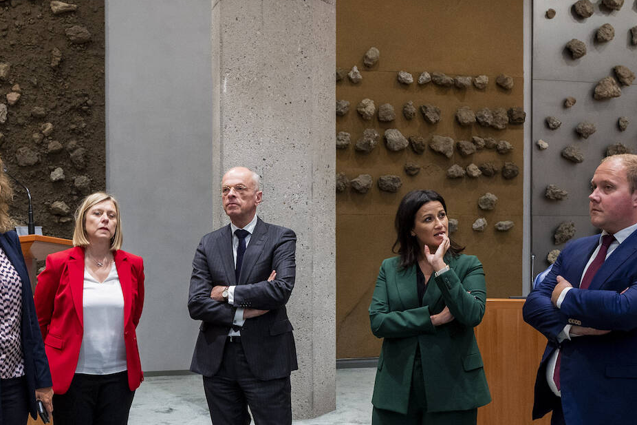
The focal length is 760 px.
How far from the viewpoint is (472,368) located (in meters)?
2.46

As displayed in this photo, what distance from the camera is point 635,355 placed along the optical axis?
2.03 meters

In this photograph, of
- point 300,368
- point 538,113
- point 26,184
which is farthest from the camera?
point 538,113

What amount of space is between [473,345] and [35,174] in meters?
4.30

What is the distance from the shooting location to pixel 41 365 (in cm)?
253

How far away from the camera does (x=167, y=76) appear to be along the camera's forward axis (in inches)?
241

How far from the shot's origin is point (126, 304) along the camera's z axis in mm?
3091

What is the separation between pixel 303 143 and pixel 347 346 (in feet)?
8.22

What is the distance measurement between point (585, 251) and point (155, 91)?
4454 millimetres

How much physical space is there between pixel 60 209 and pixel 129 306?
2977mm

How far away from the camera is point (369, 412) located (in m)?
4.35

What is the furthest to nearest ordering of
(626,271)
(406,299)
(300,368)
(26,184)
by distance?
1. (26,184)
2. (300,368)
3. (406,299)
4. (626,271)

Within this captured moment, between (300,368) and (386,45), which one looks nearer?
(300,368)

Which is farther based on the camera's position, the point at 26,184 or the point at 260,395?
the point at 26,184

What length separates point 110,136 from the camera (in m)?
5.97

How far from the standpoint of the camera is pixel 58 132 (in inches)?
231

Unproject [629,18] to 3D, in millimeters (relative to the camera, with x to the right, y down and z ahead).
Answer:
(2789, -1718, 7123)

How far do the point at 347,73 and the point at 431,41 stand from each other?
0.82m

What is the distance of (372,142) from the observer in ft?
20.7

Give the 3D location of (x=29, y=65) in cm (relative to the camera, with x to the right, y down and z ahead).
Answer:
(-217, -109, 583)

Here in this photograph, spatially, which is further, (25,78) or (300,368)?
(25,78)

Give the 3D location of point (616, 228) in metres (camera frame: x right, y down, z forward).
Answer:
(0.83, 0.05, 2.15)

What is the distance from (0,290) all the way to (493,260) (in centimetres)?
497
